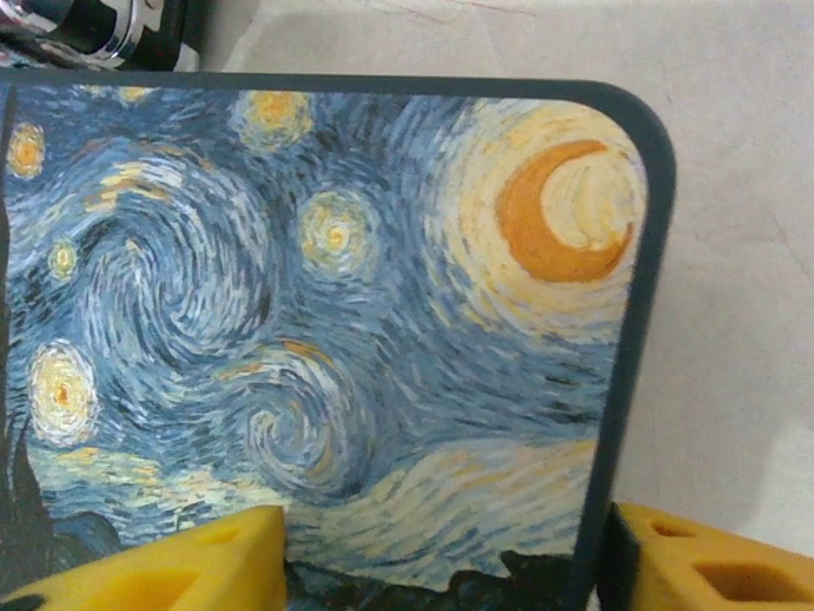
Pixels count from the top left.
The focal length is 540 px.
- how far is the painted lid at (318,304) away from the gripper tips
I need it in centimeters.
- 4 cm
